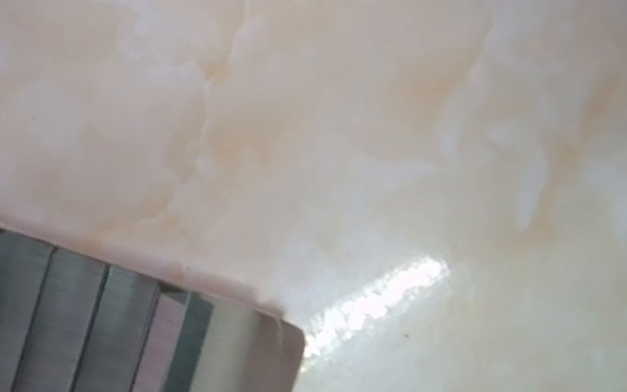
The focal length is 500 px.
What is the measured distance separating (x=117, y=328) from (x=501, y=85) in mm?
108

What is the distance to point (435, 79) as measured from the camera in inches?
5.36

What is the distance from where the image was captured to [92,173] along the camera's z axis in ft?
0.351

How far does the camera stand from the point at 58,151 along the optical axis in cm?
10.4

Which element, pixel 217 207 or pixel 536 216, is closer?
pixel 217 207

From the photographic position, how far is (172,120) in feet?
0.370

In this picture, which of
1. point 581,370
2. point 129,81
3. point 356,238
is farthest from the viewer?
point 581,370

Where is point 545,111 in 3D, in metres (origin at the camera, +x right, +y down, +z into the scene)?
(0.054, -0.019, 0.147)

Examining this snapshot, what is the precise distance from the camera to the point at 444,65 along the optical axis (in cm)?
13.7

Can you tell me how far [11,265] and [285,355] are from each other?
0.219ft

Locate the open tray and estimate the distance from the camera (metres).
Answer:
(276,381), 0.122 metres

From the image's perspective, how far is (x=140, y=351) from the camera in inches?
4.19

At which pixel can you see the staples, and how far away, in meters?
(72,335), 0.100 meters

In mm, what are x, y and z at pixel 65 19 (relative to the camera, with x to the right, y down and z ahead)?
(-55, -37, 102)

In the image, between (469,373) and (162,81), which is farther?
(469,373)

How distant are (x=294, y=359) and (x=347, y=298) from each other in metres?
0.020

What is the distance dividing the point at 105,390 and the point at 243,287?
0.040 m

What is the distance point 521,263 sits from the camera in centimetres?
14.9

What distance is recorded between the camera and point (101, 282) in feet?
0.338
